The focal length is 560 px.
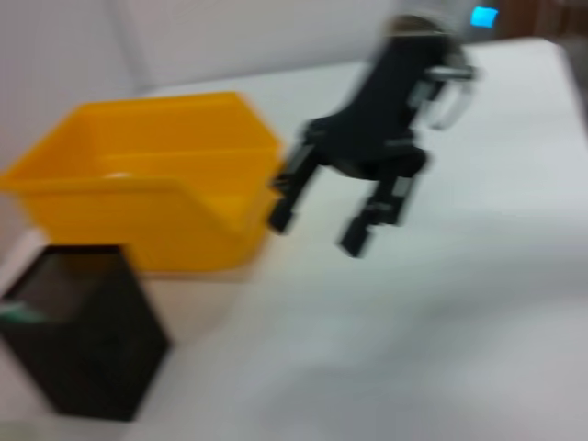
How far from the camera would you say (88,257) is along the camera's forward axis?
414 millimetres

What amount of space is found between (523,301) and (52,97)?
0.600 m

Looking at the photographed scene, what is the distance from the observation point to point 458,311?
418 mm

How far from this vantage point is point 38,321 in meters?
0.384

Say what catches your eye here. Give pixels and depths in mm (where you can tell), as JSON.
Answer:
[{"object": "pen holder", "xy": [84, 341], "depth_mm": 360}, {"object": "trash can", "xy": [139, 175]}]

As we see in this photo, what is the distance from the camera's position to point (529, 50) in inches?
28.08

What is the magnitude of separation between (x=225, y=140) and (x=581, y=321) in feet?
1.165

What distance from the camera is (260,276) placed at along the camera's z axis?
0.501 meters

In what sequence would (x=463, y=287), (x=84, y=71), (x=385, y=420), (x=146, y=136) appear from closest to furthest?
1. (x=385, y=420)
2. (x=463, y=287)
3. (x=146, y=136)
4. (x=84, y=71)

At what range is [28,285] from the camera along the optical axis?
0.406 metres

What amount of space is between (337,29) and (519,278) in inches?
20.96

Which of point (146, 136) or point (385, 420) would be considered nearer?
point (385, 420)

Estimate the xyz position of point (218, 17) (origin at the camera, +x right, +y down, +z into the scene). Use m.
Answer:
(-0.105, -0.309, 0.847)

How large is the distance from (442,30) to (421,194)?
0.742 feet

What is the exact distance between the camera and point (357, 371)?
1.302ft

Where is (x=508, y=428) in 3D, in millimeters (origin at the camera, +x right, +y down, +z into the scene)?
(134, 125, 343)

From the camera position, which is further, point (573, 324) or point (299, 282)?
point (299, 282)

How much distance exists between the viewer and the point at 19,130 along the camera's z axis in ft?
2.154
